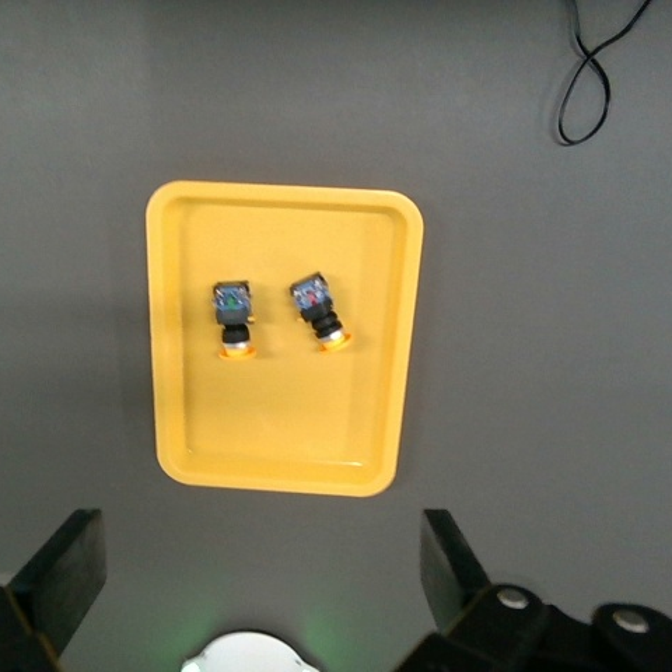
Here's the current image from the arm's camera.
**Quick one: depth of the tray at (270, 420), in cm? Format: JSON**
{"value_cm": 61.9}

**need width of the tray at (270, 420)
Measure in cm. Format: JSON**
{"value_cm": 26.9}

